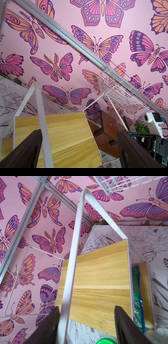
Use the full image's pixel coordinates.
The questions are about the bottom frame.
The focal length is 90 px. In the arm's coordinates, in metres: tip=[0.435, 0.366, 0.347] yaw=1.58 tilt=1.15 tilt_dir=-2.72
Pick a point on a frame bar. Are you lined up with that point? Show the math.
Frame bar: at (70, 292)
Going straight down, the gripper lands at: (158, 316)
Error right in the picture ≈ -0.007 m
Error up in the picture ≈ 0.016 m
Picture right, in the arm's axes = (cos(yaw), sin(yaw)) = (cos(1.58), sin(1.58)) = (-0.009, 1.000)
Picture up, in the arm's axes = (-sin(yaw), cos(yaw)) = (-1.000, -0.009)
Move = error right × picture right + error up × picture up = -0.007 × (-0.009, 1.000) + 0.016 × (-1.000, -0.009) = (-0.016, -0.007) m
Goal = tip + move = (0.435, 0.366) + (-0.016, -0.007) = (0.419, 0.359) m
Length of the move = √((-0.016)² + (-0.007)²) = 0.017 m
Lined up (within 0.02 m)? 0.017 < 0.02, so yes
